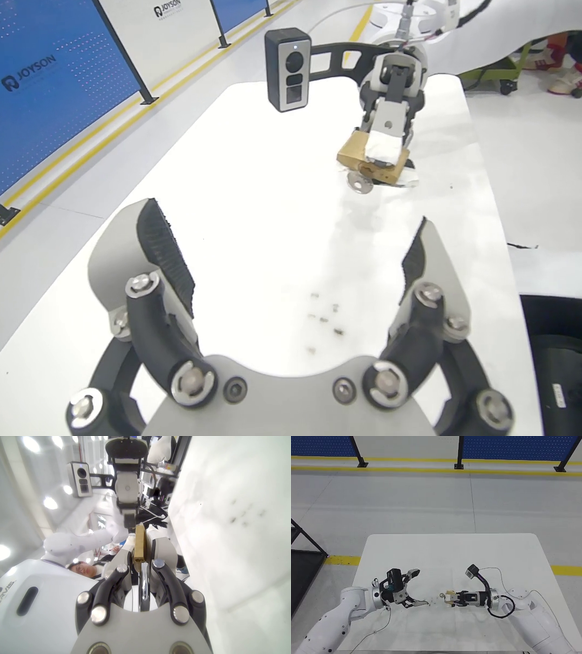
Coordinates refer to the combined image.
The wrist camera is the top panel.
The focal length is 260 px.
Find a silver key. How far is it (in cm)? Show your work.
Pixel: (359, 182)
Opposite edges: (347, 175), (370, 191)
Size in pixels = √((370 − 347)² + (191 − 175)²) = 28 px
Physical size ≈ 2.0 cm
Depth = focal length × physical size / size in pixels = 260 × 2.0 / 28 = 18.6 cm
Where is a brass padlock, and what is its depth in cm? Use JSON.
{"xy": [354, 149], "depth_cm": 18.3}
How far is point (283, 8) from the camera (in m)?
3.837
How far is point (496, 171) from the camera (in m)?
1.178
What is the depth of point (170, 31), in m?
2.337
